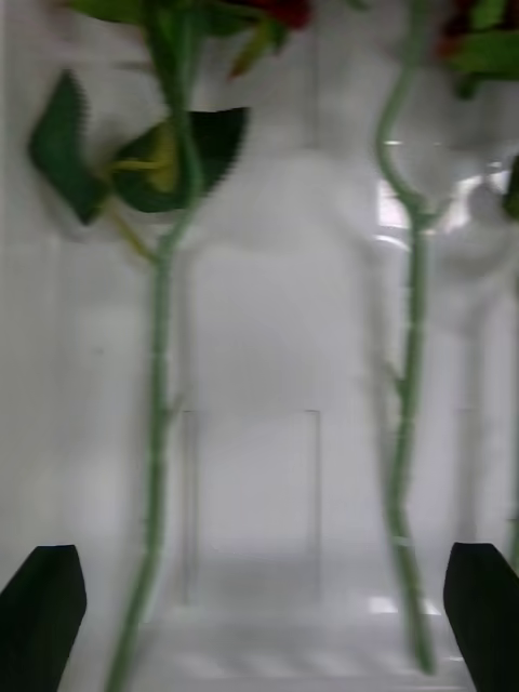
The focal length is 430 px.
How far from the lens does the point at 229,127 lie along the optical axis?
0.569ft

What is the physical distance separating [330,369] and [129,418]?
0.083 metres

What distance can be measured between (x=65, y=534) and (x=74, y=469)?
0.026 metres

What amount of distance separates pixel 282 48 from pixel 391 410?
0.514ft

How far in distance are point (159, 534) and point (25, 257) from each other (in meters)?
0.125

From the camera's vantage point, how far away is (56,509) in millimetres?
170

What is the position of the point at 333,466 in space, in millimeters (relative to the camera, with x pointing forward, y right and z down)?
(167, 31, 47)

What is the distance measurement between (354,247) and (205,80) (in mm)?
93

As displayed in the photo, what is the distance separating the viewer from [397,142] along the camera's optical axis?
0.573ft

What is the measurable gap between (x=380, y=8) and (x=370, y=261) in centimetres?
10.8

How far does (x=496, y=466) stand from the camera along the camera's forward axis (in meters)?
0.167

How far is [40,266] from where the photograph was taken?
174 mm

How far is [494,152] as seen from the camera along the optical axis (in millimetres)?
174

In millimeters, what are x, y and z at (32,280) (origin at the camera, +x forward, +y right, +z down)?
(174, -91, -28)

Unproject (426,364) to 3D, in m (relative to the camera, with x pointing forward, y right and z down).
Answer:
(0.169, 0.069, 0.007)

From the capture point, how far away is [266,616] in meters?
0.166

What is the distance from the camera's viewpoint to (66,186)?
0.171 meters

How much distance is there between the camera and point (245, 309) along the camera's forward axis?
172 mm
